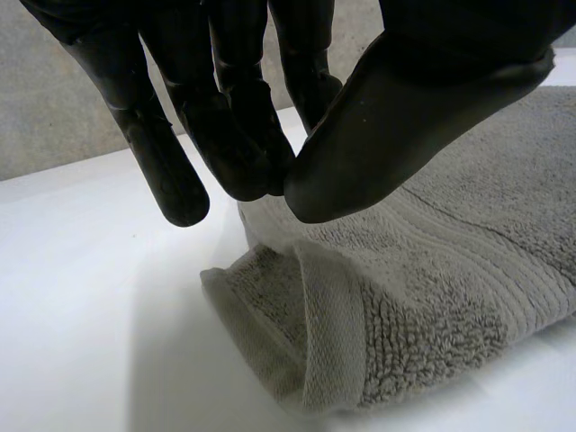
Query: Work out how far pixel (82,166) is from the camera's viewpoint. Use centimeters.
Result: 56
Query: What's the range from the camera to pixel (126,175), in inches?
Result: 19
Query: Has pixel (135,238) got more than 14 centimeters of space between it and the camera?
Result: yes
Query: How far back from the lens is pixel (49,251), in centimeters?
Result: 34
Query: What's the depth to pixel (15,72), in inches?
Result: 21
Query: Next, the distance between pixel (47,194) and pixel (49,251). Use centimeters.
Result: 18
